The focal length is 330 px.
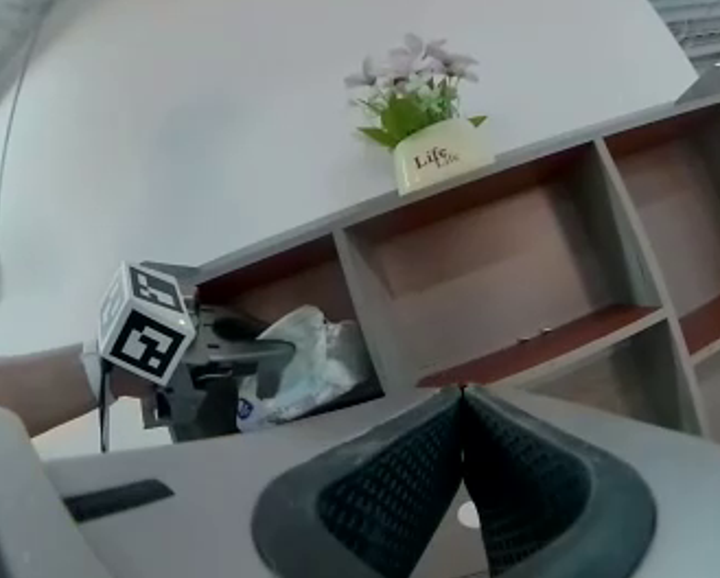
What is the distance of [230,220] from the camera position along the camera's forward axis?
0.57 metres

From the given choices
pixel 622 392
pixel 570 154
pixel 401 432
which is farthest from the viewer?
pixel 622 392

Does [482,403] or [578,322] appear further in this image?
[578,322]

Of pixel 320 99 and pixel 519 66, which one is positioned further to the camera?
pixel 320 99

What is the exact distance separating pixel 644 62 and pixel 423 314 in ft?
1.91

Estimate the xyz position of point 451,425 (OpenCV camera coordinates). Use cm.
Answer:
(2.7, 4.5, 10.4)

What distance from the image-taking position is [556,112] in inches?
15.64

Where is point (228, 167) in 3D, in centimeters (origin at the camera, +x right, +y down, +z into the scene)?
(-24.1, -20.4, 57.7)

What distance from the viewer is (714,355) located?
319 millimetres

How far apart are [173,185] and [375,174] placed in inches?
15.98

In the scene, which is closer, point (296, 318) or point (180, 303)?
point (180, 303)

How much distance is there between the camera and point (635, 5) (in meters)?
0.34

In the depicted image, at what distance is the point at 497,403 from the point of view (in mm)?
94

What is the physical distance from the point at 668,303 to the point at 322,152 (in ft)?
1.72

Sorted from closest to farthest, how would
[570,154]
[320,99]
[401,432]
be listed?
1. [401,432]
2. [570,154]
3. [320,99]

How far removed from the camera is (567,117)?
0.39 m

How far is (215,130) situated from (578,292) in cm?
68.5

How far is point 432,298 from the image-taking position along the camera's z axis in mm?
460

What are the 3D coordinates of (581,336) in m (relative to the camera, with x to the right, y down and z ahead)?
(0.241, 0.062, 0.319)

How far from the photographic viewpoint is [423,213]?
39.1cm

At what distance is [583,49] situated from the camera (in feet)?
1.24

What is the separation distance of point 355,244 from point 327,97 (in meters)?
0.30

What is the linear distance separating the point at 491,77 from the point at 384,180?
0.806 ft
